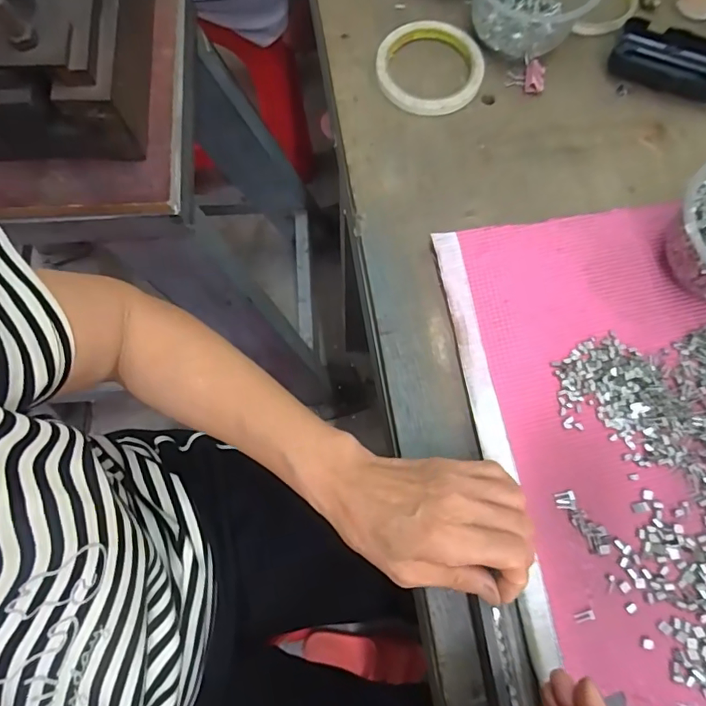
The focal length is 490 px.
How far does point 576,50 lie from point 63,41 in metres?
0.449

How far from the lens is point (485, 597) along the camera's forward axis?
300 millimetres

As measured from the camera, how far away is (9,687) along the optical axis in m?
0.218

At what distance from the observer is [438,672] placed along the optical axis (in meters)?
0.327

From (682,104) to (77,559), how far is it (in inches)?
22.93

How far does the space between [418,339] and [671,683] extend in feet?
0.917

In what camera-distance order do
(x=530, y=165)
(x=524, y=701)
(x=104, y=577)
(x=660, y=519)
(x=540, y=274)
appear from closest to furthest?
(x=104, y=577), (x=524, y=701), (x=660, y=519), (x=540, y=274), (x=530, y=165)

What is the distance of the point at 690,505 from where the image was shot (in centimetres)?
34.4

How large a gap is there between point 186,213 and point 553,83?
37.5 cm

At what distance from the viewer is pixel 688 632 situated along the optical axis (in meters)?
0.322

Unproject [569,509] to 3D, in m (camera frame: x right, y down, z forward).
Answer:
(0.151, 0.109, 0.343)

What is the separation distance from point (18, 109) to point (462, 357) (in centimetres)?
41.7

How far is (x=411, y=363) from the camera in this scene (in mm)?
382

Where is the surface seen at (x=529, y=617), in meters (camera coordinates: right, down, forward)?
(0.117, 0.176, 0.327)

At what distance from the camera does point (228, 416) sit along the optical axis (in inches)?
13.20

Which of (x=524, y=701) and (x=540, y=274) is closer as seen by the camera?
(x=524, y=701)

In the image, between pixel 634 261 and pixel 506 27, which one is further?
pixel 506 27

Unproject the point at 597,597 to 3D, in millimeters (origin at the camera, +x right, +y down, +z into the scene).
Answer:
(164, 164, 329)

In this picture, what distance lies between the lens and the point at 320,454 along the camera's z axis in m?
0.322

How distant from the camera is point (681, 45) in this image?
0.448m

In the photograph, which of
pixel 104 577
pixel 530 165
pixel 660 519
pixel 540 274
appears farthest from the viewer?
pixel 530 165

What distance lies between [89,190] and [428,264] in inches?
12.68

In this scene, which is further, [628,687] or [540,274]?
[540,274]
